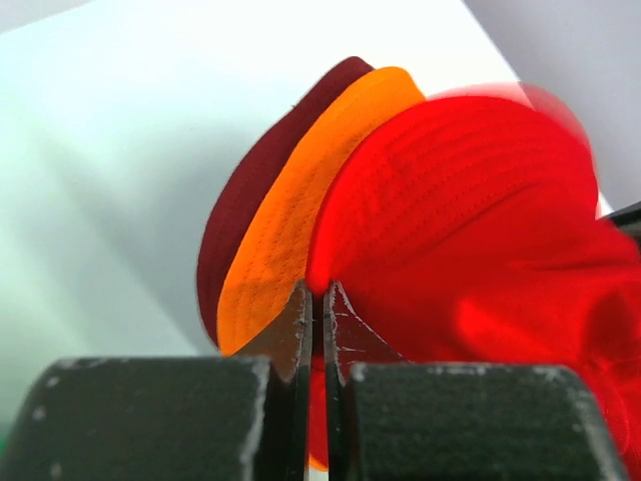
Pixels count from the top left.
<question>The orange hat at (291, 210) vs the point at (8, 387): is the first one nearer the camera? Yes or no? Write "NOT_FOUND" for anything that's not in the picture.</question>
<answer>Yes</answer>
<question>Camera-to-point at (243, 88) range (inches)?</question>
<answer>About 14.6 inches</answer>
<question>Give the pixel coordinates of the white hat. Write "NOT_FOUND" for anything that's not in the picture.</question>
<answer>NOT_FOUND</answer>
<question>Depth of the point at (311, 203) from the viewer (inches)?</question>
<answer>About 6.0 inches</answer>
